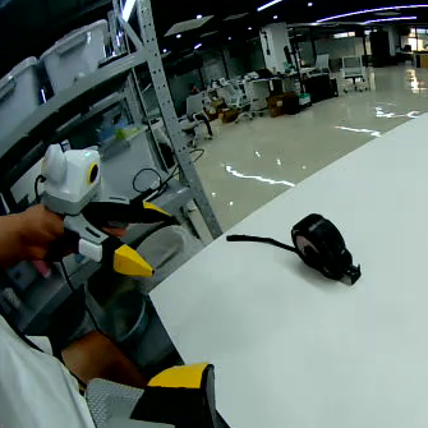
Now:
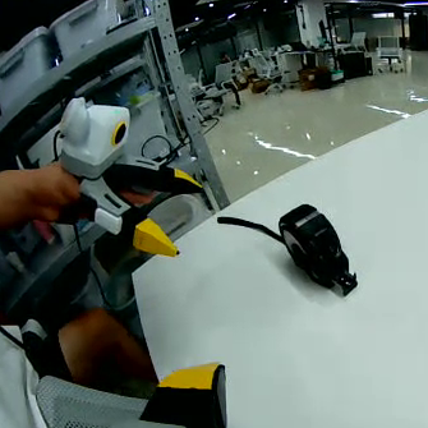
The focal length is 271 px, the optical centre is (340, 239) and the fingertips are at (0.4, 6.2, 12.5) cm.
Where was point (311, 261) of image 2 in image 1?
[323, 258]
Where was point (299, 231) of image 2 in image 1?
[312, 235]
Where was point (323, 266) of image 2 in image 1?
[333, 262]
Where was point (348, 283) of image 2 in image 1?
[353, 274]
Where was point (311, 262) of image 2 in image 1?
[322, 260]
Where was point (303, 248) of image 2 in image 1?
[316, 248]
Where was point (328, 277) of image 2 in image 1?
[338, 271]
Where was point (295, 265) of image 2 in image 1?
[307, 265]
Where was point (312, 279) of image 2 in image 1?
[324, 274]
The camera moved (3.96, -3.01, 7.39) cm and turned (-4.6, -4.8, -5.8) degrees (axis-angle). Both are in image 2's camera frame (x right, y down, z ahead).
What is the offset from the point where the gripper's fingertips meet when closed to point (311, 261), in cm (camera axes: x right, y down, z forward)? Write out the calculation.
In image 1: (323, 258)
Lens distortion: small
Corrected for the turn = (323, 258) rotated by (4.6, 4.8, 5.8) degrees = (345, 236)
Shift in x = 345 - 311 = 34 px
Pixels from centre = 345 - 340 = 5 px
Depth = (focal length * move right - pixels from centre * move ahead) / shift = (271 * 3.96 - 5 * 7.39) / 34 = (1073.16 - 36.95) / 34 = 1036.21 / 34 = 30.5 cm
Right of the camera = (x - centre x) * depth / focal length = (311 - 340) * 30.5 / 271 = -3.3 cm
Down from the camera = (y - centre y) * depth / focal length = (261 - 239) * 30.5 / 271 = 2.5 cm
Offset = (right, down, depth) - fingertips = (-3.3, 2.5, 30.5) - (0.4, 6.2, 12.5) = (-3.7, -3.7, 18.0) cm
Is that point where the fingertips would close? no
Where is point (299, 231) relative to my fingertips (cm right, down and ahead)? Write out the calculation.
In image 1: (312, 235)
Lens distortion: small
Corrected for the turn = (312, 235) rotated by (4.6, 4.8, 5.8) degrees = (336, 212)
Shift in x = 336 - 299 = 37 px
Pixels from centre = 336 - 340 = -4 px
Depth = (focal length * move right - pixels from centre * move ahead) / shift = (271 * 3.96 - (-4) * 7.39) / 37 = (1073.16 - (-29.56)) / 37 = 1102.72 / 37 = 29.8 cm
Right of the camera = (x - centre x) * depth / focal length = (299 - 340) * 29.8 / 271 = -4.5 cm
Down from the camera = (y - centre y) * depth / focal length = (231 - 239) * 29.8 / 271 = -0.9 cm
Offset = (right, down, depth) - fingertips = (-4.5, -0.9, 29.8) - (0.4, 6.2, 12.5) = (-4.9, -7.1, 17.3) cm
Is that point where the fingertips would close? no
